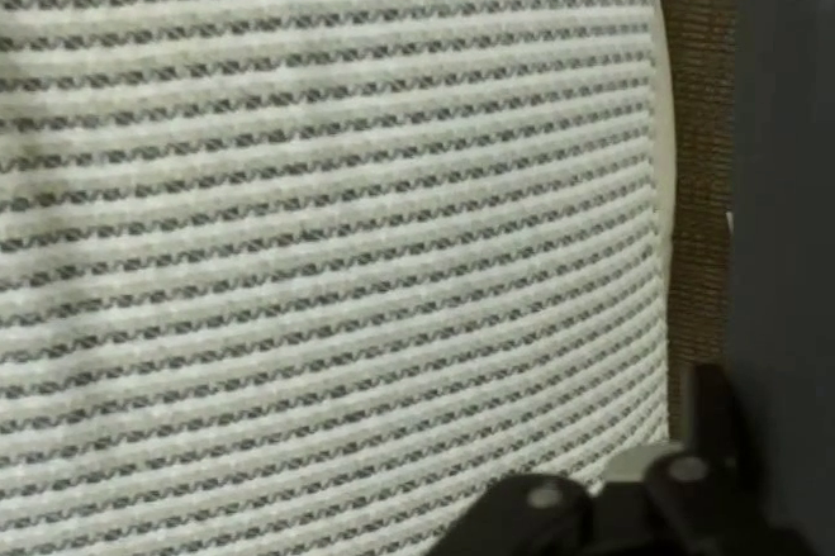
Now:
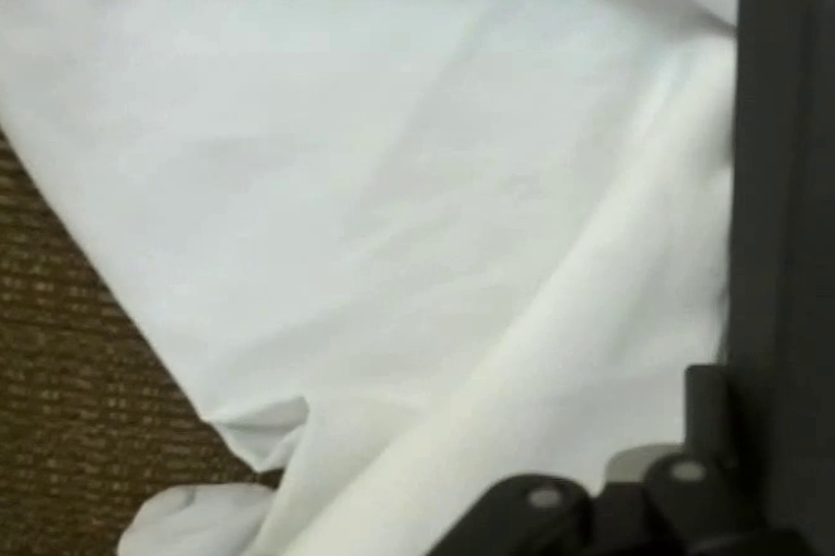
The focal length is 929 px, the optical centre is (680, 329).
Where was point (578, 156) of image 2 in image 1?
out of view
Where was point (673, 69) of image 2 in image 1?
out of view
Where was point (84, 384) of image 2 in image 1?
hidden
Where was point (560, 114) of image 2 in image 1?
out of view
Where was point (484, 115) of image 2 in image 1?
out of view
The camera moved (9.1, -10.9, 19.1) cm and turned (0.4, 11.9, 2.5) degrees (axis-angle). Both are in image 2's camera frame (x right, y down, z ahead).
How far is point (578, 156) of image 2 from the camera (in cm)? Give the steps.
Same point in image 1: out of view, so can't triangulate
Depth ≈ 20.3 cm
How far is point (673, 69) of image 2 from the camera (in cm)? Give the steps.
Same point in image 1: out of view, so can't triangulate
Depth ≈ 20.3 cm
